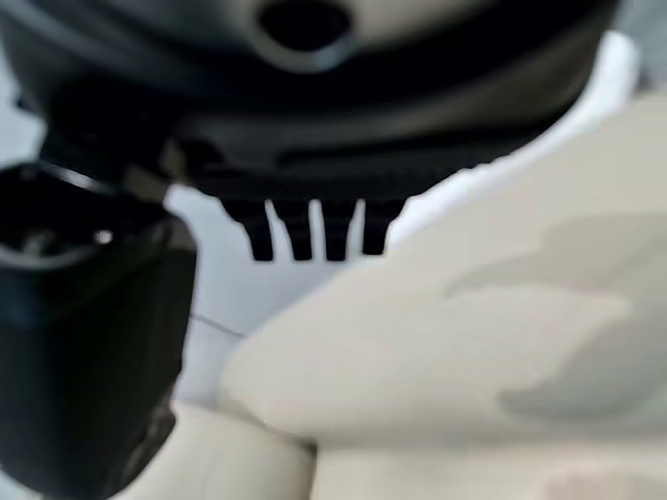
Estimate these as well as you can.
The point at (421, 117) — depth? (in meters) Maybe 0.052m.
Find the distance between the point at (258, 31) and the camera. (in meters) Depth: 0.043m.
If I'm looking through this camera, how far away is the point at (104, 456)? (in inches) It's roughly 3.0in from the lens.
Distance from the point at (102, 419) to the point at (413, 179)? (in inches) About 3.5in, straight-line.
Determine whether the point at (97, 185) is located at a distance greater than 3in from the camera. nope
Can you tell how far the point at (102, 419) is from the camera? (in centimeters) I'd say 7.0cm.
